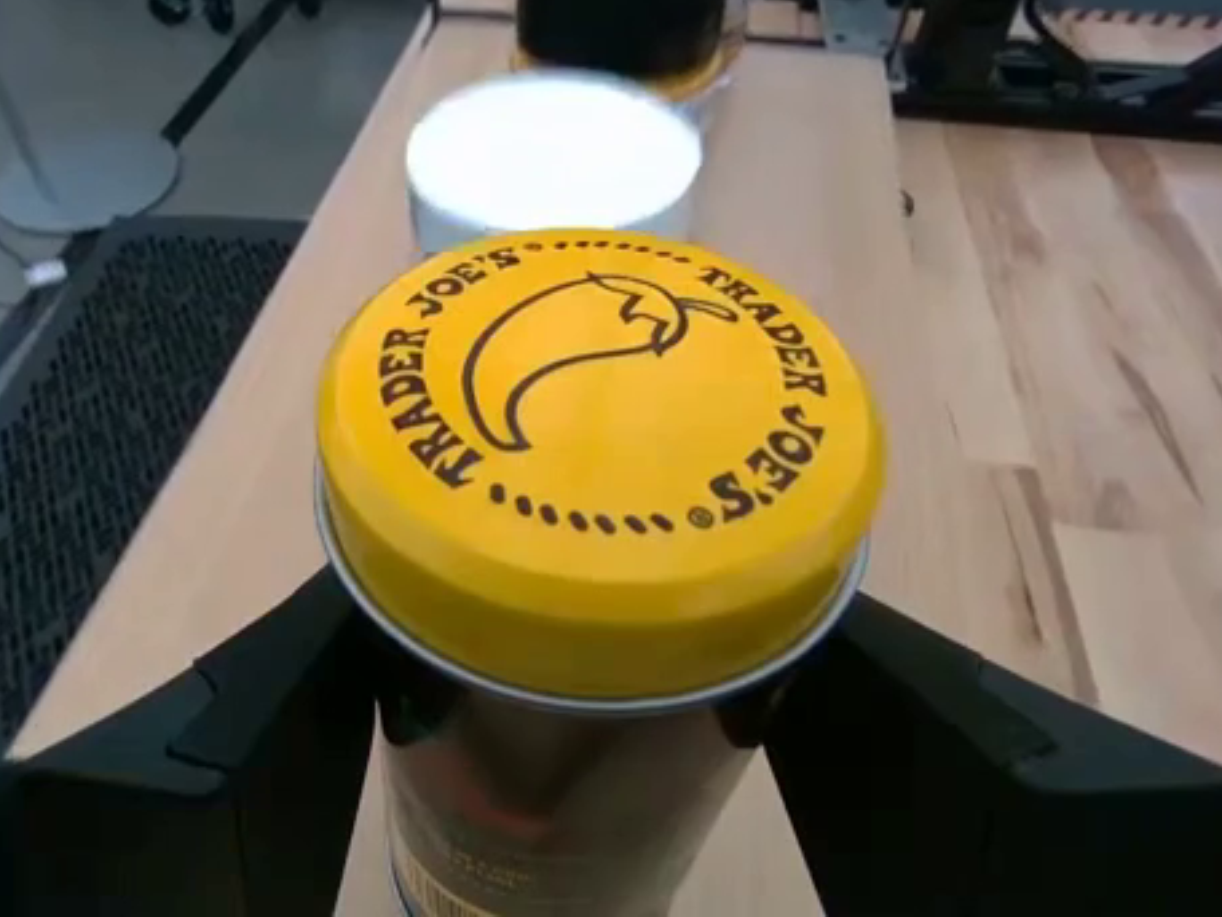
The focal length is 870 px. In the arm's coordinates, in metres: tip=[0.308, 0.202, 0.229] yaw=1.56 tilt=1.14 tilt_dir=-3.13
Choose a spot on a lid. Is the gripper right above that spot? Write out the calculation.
Lid: at (601, 438)
Where the gripper would land: (572, 595)
Error right in the image ≈ 0.000 m
Error up in the image ≈ -0.018 m, after correcting for the viewing angle (in raw pixels, the point is above the landing spot)
Image right, in the arm's axes = (cos(yaw), sin(yaw)) = (cos(1.56), sin(1.56)) = (0.011, 1.000)
Image up, in the arm's axes = (-sin(yaw), cos(yaw)) = (-1.000, 0.011)
Move = error right * image right + error up * image up = 0.000 * (0.011, 1.000) + (-0.018) * (-1.000, 0.011) = (0.018, 0.000) m
Target = tip + move = (0.308, 0.202) + (0.018, 0.000) = (0.326, 0.202) m
Distance to move = sqrt(0.018^2 + 0.000^2) = 0.018 m
Lined up (within 0.02 m)? 0.018 < 0.02, so yes
